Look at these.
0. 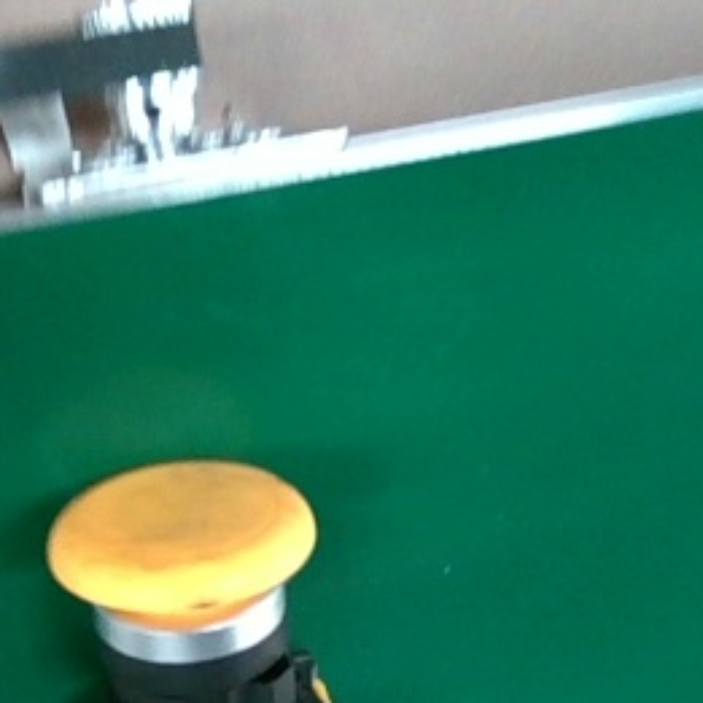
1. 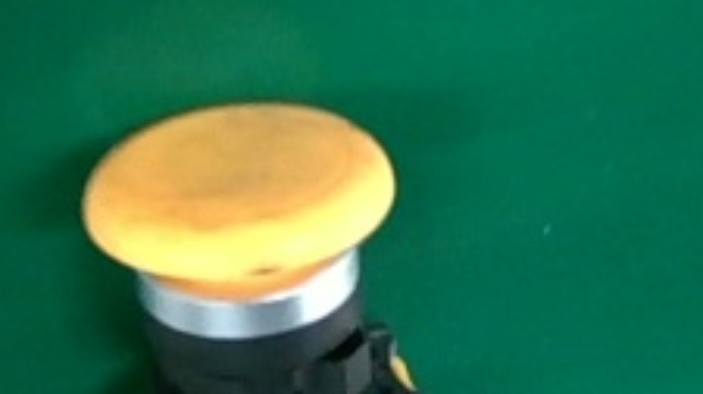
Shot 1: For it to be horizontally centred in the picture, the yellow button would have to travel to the right.
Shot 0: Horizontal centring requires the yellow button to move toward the right.
